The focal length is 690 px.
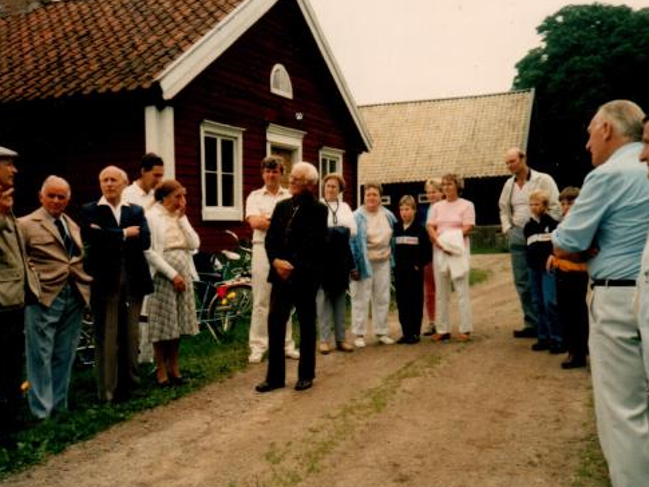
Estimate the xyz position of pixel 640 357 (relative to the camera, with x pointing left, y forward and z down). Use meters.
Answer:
(-1.42, 3.12, 0.51)

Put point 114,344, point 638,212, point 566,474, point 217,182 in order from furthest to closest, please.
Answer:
1. point 217,182
2. point 114,344
3. point 566,474
4. point 638,212

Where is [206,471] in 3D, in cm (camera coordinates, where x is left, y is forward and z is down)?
(72, 424, 140)

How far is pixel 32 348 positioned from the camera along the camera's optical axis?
5370 millimetres

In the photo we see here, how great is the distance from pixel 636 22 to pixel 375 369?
12.4 feet

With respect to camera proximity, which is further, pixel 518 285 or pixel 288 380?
pixel 518 285

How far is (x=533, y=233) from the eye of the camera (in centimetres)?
725

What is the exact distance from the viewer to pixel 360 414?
5.21 meters

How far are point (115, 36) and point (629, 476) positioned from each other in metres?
11.4

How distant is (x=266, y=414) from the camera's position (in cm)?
535

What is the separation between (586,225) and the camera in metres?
3.34

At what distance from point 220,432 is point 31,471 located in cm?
127

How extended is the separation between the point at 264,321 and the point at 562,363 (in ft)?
9.70

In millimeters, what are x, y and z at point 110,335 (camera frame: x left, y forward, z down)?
(1778, 5726, 761)

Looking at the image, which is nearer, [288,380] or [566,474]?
[566,474]

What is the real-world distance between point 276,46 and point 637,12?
32.0ft

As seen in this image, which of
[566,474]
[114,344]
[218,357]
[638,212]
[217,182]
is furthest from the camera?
[217,182]

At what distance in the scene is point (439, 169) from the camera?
30.9 metres

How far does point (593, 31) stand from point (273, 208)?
262 inches

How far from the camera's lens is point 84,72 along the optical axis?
1117 cm

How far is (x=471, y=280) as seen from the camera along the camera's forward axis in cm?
1500

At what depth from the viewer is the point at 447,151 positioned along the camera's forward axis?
103 ft

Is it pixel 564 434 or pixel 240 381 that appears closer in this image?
pixel 564 434
